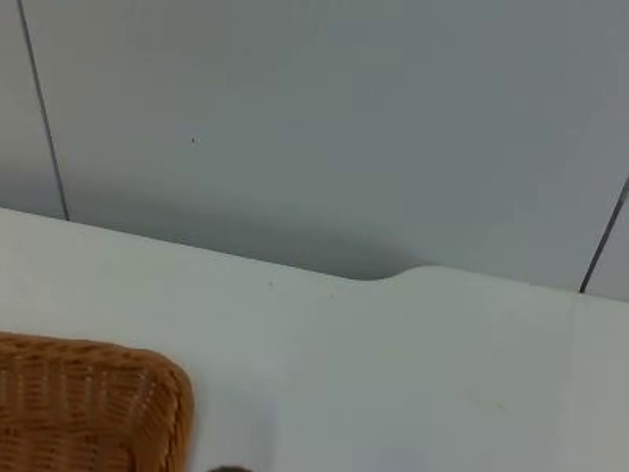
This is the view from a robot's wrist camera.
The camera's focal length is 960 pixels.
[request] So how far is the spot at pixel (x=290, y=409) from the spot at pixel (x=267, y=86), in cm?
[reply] ~21.3 centimetres
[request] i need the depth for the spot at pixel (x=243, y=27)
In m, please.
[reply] Looks like 0.598 metres.
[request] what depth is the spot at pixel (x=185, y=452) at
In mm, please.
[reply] 543 millimetres from the camera.
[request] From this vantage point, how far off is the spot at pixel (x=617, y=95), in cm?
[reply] Close to 57.2 centimetres.
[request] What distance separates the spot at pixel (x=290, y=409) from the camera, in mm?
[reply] Close to 631 millimetres.
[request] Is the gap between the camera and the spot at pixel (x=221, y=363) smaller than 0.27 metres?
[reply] No
